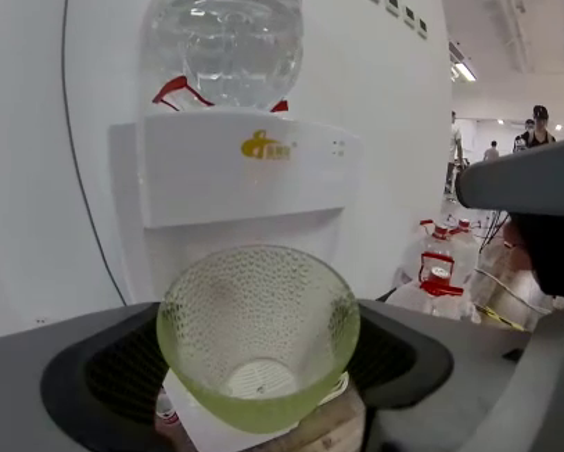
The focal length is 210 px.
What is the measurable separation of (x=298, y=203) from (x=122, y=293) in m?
0.49

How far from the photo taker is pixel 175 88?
20.7cm

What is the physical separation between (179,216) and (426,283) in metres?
0.67

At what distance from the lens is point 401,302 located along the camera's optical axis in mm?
607

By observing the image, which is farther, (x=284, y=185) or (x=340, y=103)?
(x=340, y=103)

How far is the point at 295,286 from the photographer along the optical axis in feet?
0.35

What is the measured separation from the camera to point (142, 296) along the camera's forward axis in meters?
0.20

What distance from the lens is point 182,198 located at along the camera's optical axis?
0.586 feet

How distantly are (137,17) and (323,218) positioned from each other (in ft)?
1.80

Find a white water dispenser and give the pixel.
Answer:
(241, 189)

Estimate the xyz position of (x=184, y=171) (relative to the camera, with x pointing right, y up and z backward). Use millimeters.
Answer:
(-88, 49, -171)

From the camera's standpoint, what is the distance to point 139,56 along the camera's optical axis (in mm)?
278

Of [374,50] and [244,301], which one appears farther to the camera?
[374,50]

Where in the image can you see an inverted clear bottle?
(227, 7)

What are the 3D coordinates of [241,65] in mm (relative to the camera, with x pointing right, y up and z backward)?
(-48, 205, -217)

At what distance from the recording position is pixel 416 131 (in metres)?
0.83

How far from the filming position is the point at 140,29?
0.26m

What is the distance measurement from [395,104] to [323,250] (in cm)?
75.4

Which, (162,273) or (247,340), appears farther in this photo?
(162,273)
